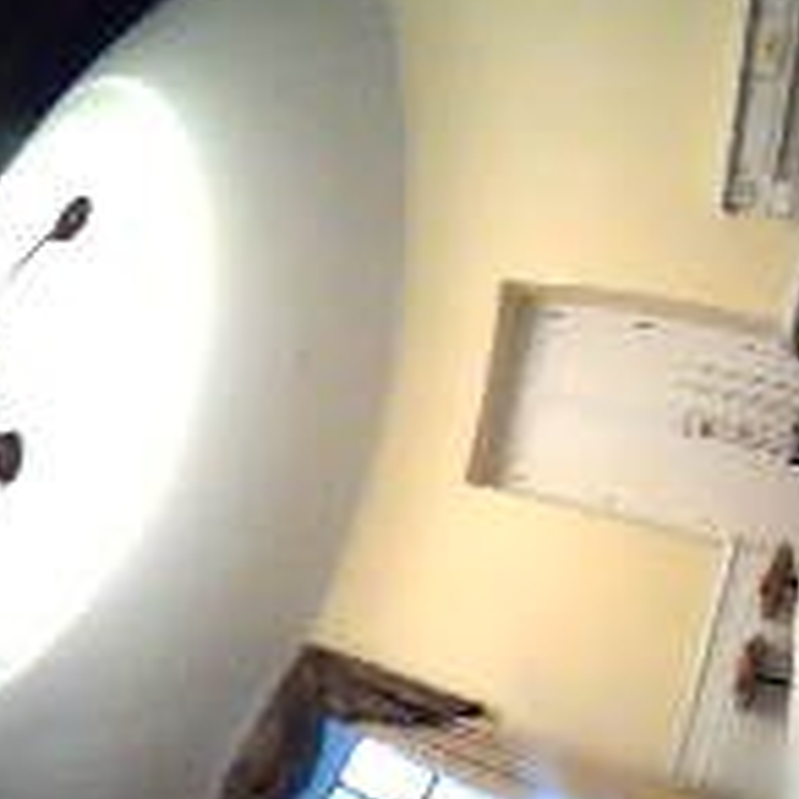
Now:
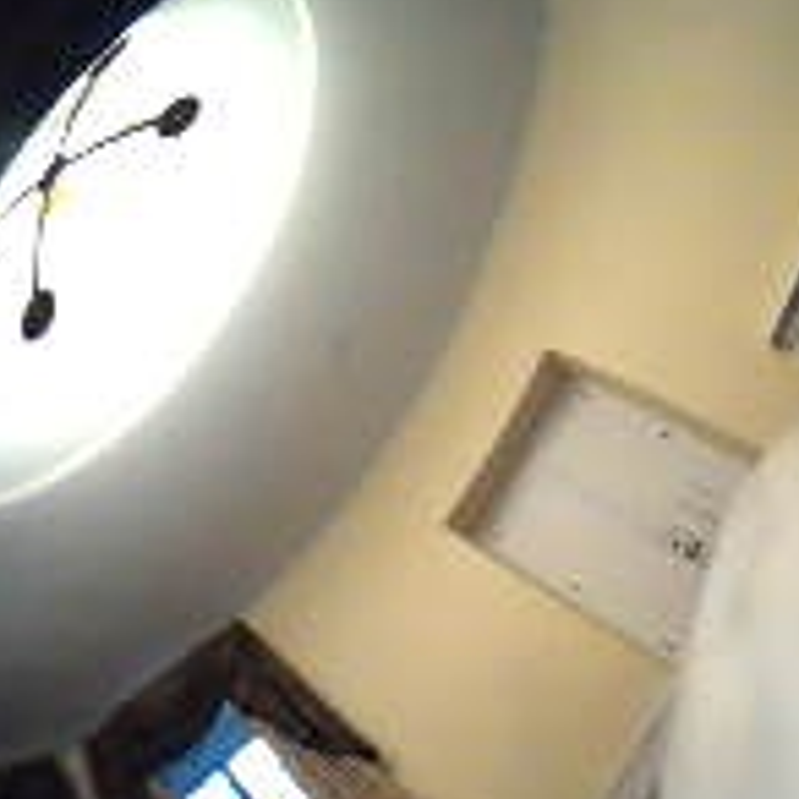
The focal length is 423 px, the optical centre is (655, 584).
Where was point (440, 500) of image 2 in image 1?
[453, 458]
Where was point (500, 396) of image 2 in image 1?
[474, 342]
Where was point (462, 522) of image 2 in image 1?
[480, 472]
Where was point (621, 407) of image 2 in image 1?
[594, 313]
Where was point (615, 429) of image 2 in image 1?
[596, 336]
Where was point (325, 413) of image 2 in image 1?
[311, 422]
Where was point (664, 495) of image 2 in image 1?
[664, 382]
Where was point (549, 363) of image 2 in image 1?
[509, 293]
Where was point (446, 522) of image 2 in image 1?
[465, 478]
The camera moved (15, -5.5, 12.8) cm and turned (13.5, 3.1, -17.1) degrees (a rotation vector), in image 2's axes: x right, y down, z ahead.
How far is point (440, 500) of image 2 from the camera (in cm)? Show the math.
In image 1: (453, 458)
Lens distortion: too large to triangulate
Depth ≈ 281.6 cm
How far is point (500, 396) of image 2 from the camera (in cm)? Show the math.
In image 1: (474, 342)
Lens distortion: too large to triangulate
Depth ≈ 285.3 cm
